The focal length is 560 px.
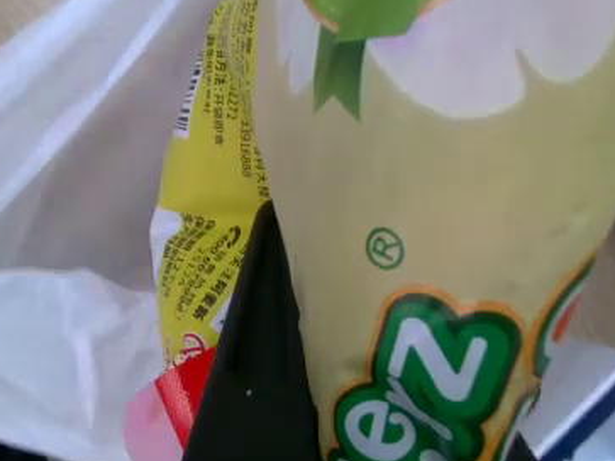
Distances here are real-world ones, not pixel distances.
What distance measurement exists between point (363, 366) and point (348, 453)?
0.014 meters

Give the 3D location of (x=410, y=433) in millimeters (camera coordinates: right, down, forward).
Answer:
(12, 24, 66)

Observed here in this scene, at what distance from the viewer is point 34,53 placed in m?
0.175

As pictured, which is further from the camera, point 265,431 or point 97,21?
point 97,21

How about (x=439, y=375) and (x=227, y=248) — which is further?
(x=227, y=248)

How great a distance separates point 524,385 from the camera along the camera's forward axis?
6.3 cm

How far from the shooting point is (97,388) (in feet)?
0.637

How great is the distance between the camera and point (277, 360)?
78 millimetres

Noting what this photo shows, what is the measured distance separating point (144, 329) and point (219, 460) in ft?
0.479

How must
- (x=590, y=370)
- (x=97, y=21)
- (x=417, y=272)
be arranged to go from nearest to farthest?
(x=417, y=272)
(x=97, y=21)
(x=590, y=370)

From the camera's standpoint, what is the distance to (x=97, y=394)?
19.4 centimetres

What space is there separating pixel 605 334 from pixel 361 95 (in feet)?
1.106

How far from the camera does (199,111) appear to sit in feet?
0.377

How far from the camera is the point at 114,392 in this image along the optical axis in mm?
196

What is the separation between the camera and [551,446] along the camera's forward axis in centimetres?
25.8

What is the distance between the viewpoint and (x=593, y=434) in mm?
261

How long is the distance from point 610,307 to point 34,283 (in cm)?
31.6

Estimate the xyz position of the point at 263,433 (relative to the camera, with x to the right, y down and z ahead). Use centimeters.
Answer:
(-0.6, 2.6, 7.0)

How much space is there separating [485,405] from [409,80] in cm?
3.6

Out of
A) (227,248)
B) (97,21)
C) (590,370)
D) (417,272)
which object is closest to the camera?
(417,272)

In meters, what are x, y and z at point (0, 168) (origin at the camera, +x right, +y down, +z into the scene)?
(-0.102, -0.021, 0.178)

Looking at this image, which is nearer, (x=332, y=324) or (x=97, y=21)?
(x=332, y=324)
